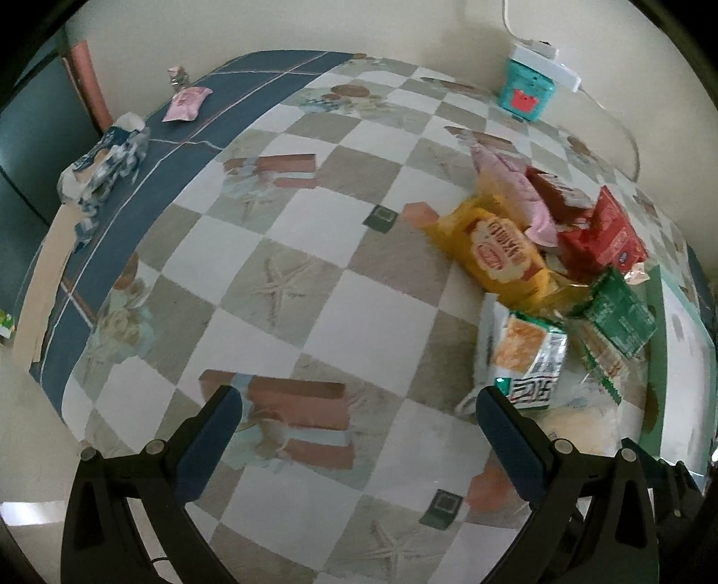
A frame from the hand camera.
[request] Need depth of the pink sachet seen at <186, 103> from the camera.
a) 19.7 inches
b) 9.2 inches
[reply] b
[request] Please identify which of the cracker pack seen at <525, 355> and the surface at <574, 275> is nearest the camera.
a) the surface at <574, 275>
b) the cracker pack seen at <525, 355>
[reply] b
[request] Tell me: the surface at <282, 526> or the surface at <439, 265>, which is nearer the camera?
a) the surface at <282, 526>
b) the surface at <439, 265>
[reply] a
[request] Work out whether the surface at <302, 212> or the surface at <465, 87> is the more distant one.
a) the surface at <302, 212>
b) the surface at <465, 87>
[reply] b
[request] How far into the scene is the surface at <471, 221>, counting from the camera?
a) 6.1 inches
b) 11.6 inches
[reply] a
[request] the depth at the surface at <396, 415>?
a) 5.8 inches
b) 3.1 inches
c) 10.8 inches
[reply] a
